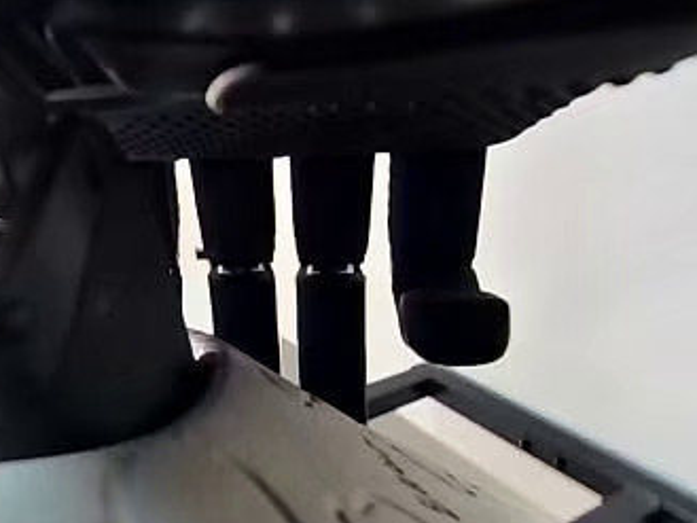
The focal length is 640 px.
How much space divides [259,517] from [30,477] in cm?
2.9

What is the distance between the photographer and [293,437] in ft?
0.29

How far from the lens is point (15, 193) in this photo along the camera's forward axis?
0.207 ft

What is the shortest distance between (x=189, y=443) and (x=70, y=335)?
0.82 inches

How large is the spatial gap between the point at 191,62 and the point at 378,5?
0.02 metres

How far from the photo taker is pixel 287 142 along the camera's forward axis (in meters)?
0.08

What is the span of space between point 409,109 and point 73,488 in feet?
0.19

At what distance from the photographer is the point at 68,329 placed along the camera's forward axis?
73mm

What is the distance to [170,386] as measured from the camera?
0.08 meters

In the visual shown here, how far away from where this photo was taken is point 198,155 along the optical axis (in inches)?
2.96

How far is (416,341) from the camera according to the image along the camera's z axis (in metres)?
0.14

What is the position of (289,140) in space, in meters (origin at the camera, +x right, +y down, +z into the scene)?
(-0.007, -0.014, 0.075)

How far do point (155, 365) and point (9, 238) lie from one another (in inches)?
1.01

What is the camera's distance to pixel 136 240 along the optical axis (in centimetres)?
7.7

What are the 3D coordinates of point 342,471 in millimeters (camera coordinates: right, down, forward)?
(-1, 31, 92)

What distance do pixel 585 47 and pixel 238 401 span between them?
0.192ft

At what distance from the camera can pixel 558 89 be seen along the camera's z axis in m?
0.07

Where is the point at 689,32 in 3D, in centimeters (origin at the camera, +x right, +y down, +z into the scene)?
(2.9, -1.9, 6.1)
